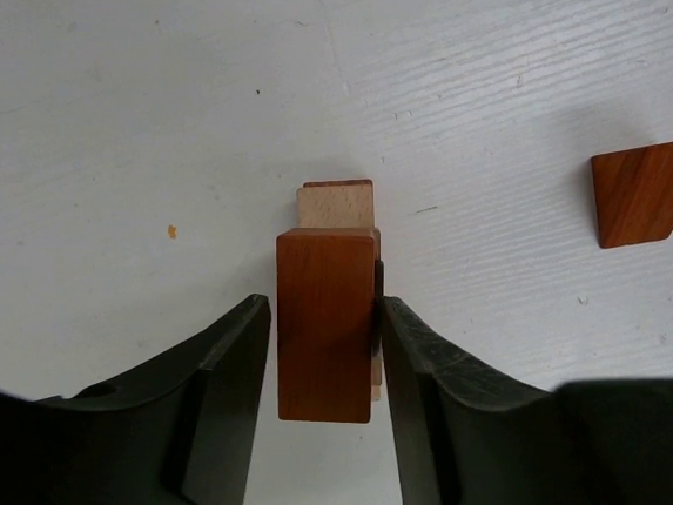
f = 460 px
how far till the fingertips are even with the reddish-brown wooden block seen at (x=646, y=186)
(Unit: centimetres) No need to be exact. Digits only.
5
Please report the left/right offset of the reddish-brown wooden block seen at (x=646, y=186) from the gripper. (Unit: centimetres) No need to be exact. Digits only. Use signs: + is right.
12
